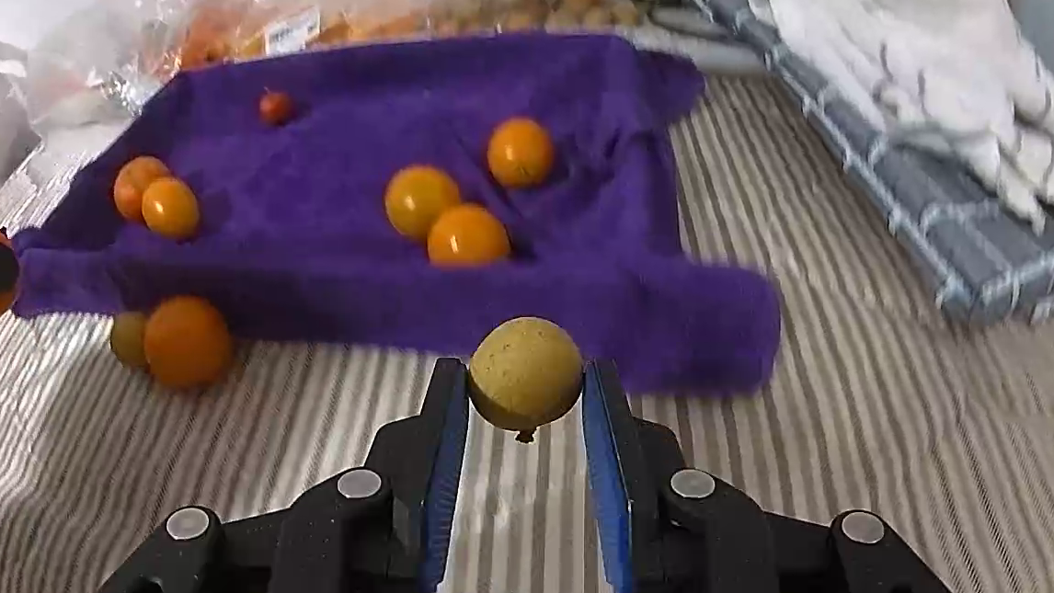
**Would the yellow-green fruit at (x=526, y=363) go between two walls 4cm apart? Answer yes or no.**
yes

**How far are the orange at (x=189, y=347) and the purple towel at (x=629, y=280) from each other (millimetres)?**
Best guess: 169mm.

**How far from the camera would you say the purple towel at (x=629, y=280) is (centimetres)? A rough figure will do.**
About 18cm.

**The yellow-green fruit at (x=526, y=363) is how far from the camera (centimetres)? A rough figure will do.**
Close to 11cm.

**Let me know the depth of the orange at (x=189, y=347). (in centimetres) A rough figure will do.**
It's 19cm away.

